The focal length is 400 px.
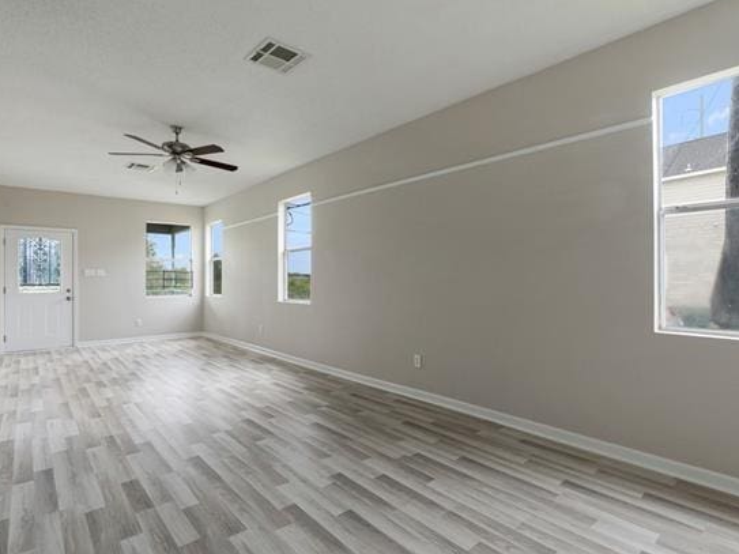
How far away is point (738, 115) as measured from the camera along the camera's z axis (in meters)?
2.53

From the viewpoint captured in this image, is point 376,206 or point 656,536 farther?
point 376,206

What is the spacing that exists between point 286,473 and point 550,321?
223 cm

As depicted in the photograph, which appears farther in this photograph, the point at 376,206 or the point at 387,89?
the point at 376,206

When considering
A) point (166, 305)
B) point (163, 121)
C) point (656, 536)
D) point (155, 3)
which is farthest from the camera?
point (166, 305)

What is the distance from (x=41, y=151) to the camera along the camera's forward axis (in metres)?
5.07

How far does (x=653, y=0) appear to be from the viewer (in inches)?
98.3

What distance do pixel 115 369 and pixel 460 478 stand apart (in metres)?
5.13

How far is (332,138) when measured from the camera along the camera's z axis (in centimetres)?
475

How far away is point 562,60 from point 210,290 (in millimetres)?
7642

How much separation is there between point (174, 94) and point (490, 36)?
2664mm

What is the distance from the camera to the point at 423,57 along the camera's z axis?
3080mm

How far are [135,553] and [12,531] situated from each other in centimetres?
71

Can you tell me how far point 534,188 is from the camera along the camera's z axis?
3.29m

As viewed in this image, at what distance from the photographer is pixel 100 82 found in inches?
130

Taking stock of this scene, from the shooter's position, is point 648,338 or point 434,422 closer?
point 648,338

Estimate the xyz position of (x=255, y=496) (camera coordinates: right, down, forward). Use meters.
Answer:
(-0.66, 1.26, 2.30)

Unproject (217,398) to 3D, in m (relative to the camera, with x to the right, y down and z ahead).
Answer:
(-1.60, 1.27, 4.18)

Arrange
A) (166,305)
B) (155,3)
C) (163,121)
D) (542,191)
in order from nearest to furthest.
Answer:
(155,3)
(542,191)
(163,121)
(166,305)

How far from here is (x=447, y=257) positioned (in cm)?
390

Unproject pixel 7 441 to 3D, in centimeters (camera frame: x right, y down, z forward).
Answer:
(-277, 126, 302)

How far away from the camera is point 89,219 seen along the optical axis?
298 inches

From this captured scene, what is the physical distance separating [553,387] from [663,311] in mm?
927
